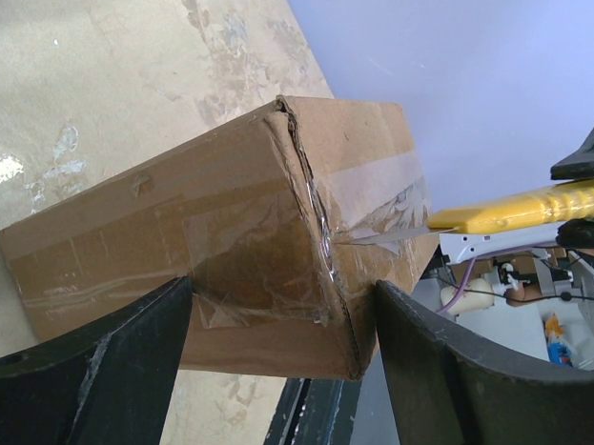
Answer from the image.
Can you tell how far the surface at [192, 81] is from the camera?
It's 41.4 centimeters away.
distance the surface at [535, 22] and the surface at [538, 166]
approx 27.9 centimeters
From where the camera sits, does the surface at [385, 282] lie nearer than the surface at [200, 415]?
yes
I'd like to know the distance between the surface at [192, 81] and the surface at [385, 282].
Best guess: 36.2 centimeters.
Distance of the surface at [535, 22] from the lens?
That's 61.9 centimeters.
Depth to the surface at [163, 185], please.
Roughly 13.6 centimeters from the viewpoint.
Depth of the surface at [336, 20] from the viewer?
71.5 centimeters.
